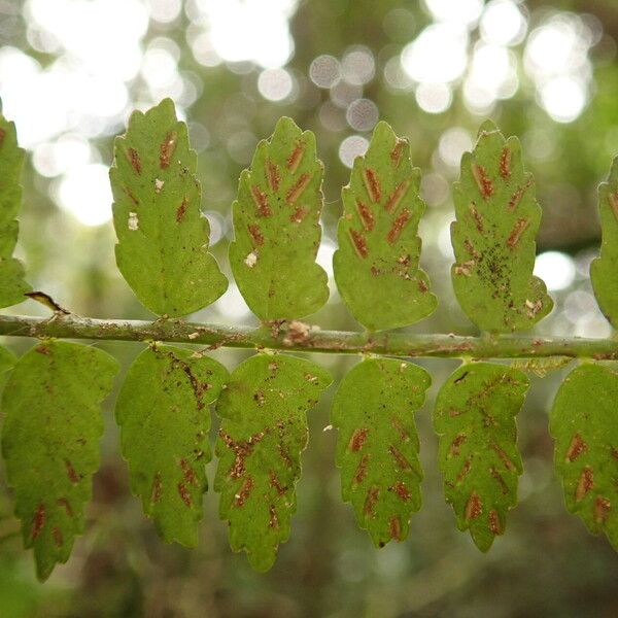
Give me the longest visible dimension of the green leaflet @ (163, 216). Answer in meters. 0.019
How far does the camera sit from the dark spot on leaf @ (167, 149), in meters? 0.092
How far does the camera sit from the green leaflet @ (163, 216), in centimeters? 9.2
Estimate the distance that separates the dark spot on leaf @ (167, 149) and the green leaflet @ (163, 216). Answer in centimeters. 0.6
